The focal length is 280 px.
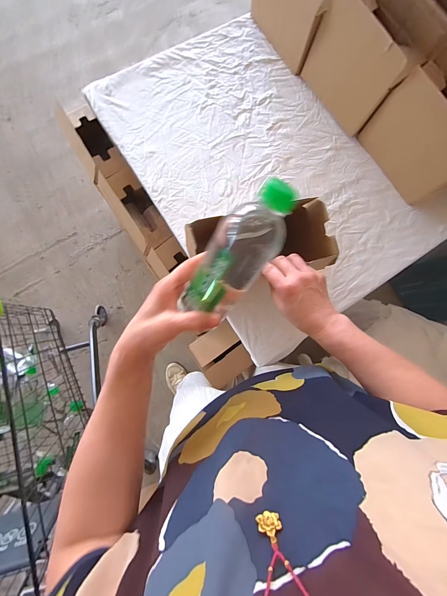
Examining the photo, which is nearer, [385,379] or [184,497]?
[184,497]

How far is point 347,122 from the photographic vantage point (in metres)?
0.718

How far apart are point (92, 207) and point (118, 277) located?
15.17 inches

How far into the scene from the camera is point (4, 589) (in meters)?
0.598

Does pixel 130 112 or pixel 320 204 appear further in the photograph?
pixel 130 112

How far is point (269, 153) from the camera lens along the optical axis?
71.4 centimetres

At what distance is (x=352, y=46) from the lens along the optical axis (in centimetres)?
58.7

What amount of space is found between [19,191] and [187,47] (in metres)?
1.100

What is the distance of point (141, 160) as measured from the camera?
0.681m

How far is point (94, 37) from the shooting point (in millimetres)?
1467

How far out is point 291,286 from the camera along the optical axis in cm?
40.3

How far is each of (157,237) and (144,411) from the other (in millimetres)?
483

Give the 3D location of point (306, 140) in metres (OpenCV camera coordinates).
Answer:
(0.225, -0.427, 0.729)

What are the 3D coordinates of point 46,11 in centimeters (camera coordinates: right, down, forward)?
(-96.6, -156.9, 144.4)

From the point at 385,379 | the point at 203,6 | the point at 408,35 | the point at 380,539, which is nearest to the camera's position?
the point at 380,539

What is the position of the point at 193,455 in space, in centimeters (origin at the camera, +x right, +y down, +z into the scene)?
(-3.4, 17.9, 33.5)

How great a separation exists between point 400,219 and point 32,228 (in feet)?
5.058

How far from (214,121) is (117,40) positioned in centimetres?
138.2

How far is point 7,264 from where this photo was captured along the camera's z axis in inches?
52.61

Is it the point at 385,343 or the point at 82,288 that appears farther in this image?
the point at 82,288

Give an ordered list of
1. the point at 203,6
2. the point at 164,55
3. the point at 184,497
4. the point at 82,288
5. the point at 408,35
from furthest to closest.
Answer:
the point at 203,6 > the point at 82,288 > the point at 164,55 > the point at 408,35 > the point at 184,497

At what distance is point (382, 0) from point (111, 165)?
0.747m

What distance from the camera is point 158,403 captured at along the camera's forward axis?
4.300 feet
